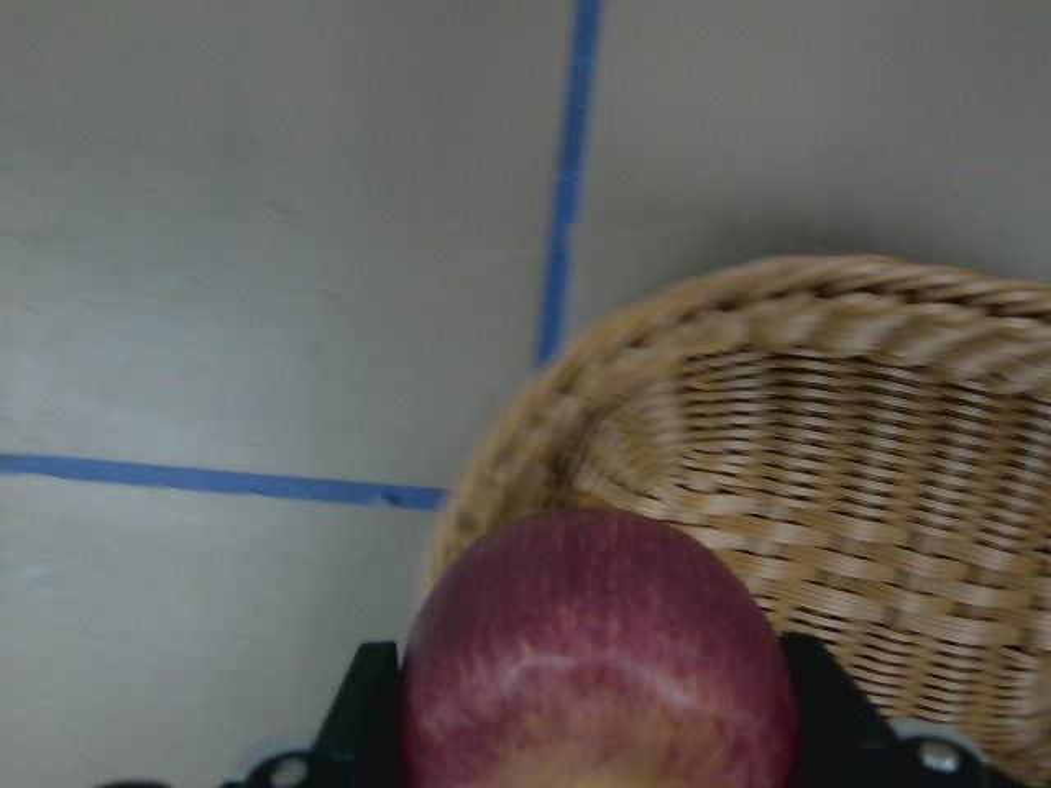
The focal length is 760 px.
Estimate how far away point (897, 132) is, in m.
0.282
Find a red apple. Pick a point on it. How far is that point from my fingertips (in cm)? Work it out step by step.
Where the fingertips would meet: pixel (585, 669), depth ≈ 16.0 cm
Red apple: pixel (588, 652), depth ≈ 12.2 cm
Forward = object depth - fingertip depth = 12.2 - 16.0 = -3.8 cm
Right of the fingertips ≈ -0.2 cm
Down from the fingertips ≈ -1.6 cm
Distance = √(forward² + right² + down²) = √((-3.8)² + (-0.2)² + (-1.6)²) = 4.1 cm
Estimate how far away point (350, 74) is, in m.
0.276
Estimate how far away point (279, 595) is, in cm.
32.1
